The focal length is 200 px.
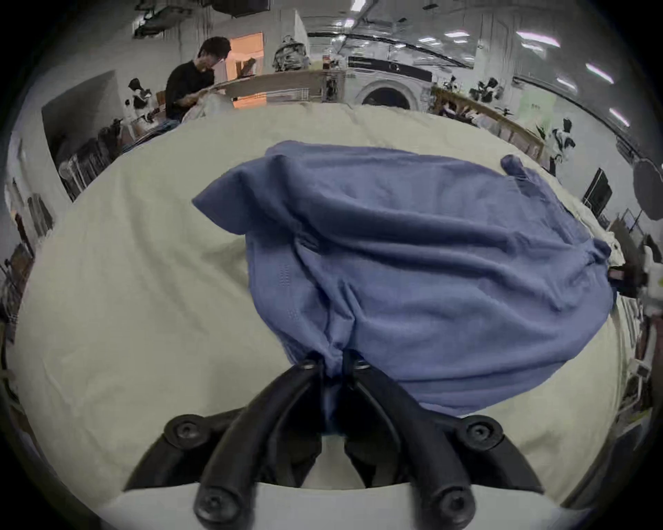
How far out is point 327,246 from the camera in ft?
0.48

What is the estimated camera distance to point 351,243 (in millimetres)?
141

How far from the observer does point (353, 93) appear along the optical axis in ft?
3.10

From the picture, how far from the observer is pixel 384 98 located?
97.7 centimetres

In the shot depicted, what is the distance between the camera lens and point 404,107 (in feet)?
3.33

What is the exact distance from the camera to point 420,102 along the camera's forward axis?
37.71 inches

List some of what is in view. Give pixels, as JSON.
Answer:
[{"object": "person", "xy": [193, 86]}, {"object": "blue cloth", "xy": [413, 268]}]
